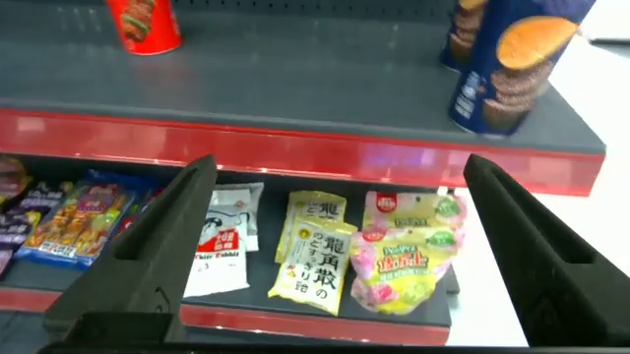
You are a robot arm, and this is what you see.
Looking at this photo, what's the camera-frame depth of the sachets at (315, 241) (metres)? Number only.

0.651

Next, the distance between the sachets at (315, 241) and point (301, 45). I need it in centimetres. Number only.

38.3

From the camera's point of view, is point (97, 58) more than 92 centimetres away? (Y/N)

N

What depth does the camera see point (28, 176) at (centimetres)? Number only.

79.6

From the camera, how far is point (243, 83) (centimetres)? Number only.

33.3

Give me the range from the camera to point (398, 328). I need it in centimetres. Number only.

58.6

